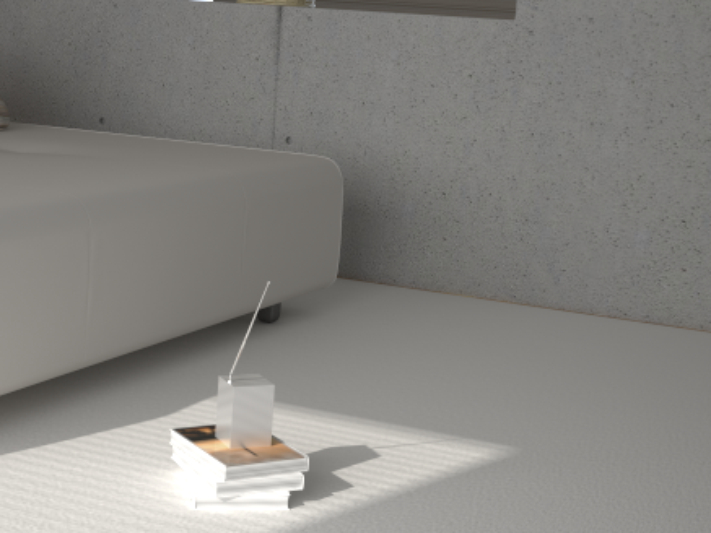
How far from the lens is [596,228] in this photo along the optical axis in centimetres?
505

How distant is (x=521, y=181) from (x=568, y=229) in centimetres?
24

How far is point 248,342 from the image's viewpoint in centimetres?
432

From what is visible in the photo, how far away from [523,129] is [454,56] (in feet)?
1.21

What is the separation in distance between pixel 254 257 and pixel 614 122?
58.4 inches

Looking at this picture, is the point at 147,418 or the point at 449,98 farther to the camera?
the point at 449,98

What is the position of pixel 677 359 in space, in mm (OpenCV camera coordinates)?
(991, 285, 4469)

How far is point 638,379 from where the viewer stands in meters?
4.18

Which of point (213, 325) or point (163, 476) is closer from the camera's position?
point (163, 476)

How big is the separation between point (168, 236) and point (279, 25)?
6.23 feet

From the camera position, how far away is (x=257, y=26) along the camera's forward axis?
549 centimetres

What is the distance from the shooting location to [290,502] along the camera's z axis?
2.94m

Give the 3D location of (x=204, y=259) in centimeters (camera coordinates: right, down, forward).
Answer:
(-42, -2, 396)

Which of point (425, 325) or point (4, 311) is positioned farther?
point (425, 325)

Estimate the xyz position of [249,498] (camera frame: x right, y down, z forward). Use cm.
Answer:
(-21, 46, 288)

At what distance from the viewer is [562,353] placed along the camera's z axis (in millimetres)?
4451

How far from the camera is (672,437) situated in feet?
11.8

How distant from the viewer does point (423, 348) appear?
14.4 ft

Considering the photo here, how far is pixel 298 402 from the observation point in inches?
146

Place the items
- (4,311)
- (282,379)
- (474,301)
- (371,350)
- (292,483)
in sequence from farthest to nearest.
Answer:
(474,301) > (371,350) > (282,379) > (4,311) > (292,483)

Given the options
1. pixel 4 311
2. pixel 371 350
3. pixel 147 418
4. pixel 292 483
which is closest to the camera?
pixel 292 483

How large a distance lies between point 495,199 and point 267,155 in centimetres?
95

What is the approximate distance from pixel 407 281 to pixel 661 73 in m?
1.21
